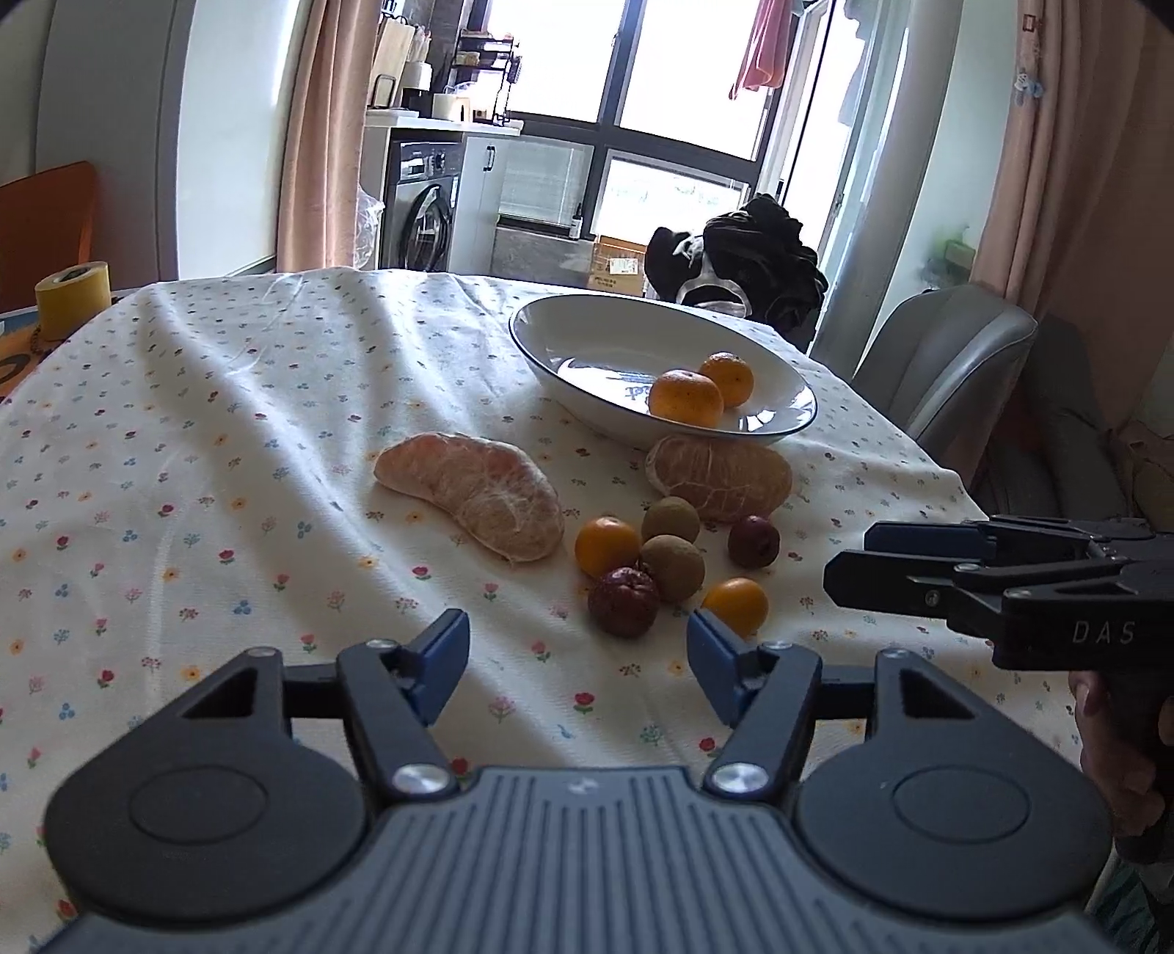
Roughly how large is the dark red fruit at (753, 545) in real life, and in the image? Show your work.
True size: about 2.4 cm
Edge pixels: (753, 516), (753, 568)
Apparent size = 568 - 516 = 52 px
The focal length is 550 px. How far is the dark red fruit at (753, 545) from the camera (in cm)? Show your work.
Distance from the camera = focal length * true size / apparent size = 550 * 2.4 / 52 = 25.4 cm
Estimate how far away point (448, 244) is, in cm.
202.9
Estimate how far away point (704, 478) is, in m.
0.264
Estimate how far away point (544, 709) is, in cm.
16.6
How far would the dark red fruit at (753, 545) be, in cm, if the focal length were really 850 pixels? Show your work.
Distance from the camera = focal length * true size / apparent size = 850 * 2.4 / 52 = 39.2 cm
